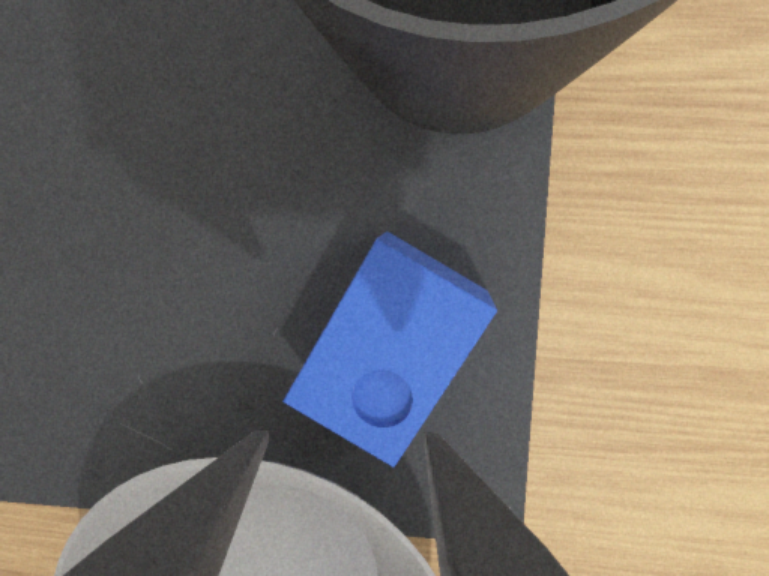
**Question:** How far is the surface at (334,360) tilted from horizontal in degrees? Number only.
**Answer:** 0

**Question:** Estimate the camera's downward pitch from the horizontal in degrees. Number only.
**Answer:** 78

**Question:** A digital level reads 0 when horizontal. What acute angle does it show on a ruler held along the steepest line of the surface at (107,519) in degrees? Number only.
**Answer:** 56

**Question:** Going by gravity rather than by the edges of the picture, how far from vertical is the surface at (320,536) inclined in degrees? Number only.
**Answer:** 90

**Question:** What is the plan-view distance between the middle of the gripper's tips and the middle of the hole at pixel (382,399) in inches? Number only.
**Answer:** 0.4

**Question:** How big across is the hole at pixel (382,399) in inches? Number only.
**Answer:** 0.9

